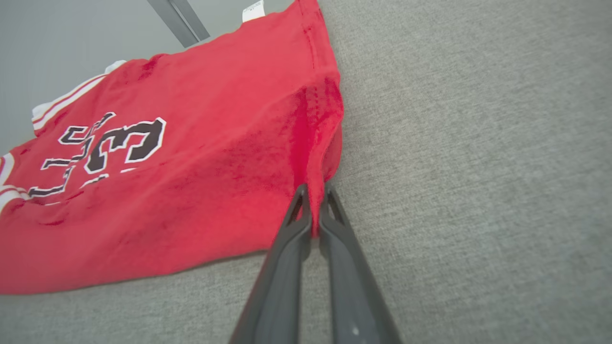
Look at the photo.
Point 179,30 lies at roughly 0.568 meters from the camera.
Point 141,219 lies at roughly 0.123 meters from the camera.
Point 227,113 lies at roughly 0.166 meters from the camera.
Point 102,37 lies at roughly 0.548 meters from the camera.
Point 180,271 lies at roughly 0.120 meters from the camera.
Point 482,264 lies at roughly 0.085 meters from the camera.
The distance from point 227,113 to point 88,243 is 0.116 meters.
